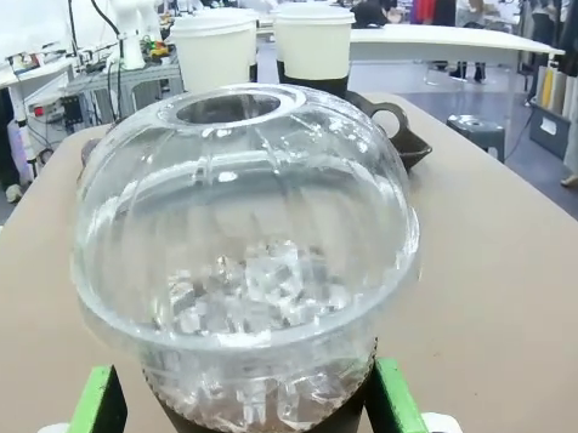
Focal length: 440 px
Measured from the camera, is pixel (132, 96) farther than pixel (114, 330)? Yes.
How much distance lies between pixel (230, 302) and pixel (5, 69), point to point? Report lengths in inches. Tell me briefly. The estimated distance from pixel (5, 69) to pixel (230, 302) is 90.6 inches.
How far do you reckon pixel (527, 354) is from pixel (470, 231)? Report lengths in inches. Tell me briefly. The real-world distance between pixel (527, 354) and pixel (470, 231) is approximately 5.9 inches.
In this picture, how far from the camera is pixel (409, 423)? Report lengths in inches. Tell me briefly. Along the camera's viewing axis, pixel (409, 423) is 3.6 inches out.
Am I right that pixel (527, 354) is closer to the camera than pixel (470, 231), or not? Yes.
Need depth of pixel (230, 302) from the camera. Report lengths in inches. Tell me briefly. Pixel (230, 302) appears at a camera distance of 3.1 inches.
How far does pixel (114, 330) sit from pixel (132, 96)? Report lengths in inches. Tell me briefly. The estimated distance from pixel (114, 330) to pixel (132, 96) is 91.1 inches.
